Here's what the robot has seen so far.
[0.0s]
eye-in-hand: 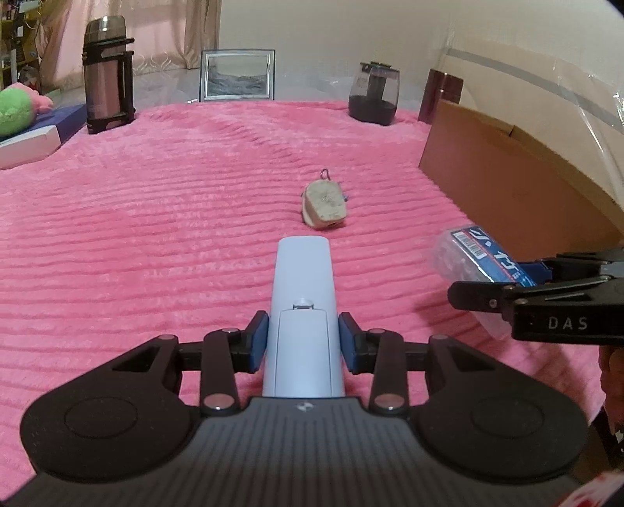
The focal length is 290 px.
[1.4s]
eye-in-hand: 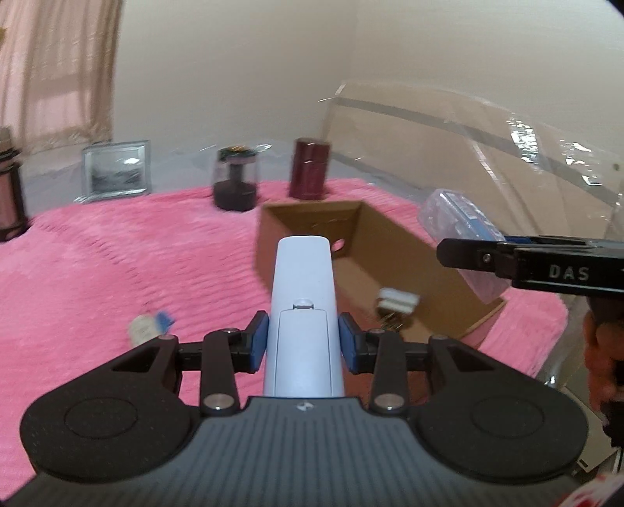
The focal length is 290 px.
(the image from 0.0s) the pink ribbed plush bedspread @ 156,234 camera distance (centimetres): 27.6
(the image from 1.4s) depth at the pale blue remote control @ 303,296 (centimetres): 16.0
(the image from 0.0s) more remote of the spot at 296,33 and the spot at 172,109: spot at 296,33
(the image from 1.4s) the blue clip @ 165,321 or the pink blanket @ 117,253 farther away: pink blanket
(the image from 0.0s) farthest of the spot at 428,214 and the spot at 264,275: spot at 428,214
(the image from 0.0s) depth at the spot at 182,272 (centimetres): 23.8
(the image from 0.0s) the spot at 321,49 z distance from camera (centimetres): 119.6
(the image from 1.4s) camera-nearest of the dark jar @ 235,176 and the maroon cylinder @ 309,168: dark jar
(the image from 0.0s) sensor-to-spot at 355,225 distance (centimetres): 31.8
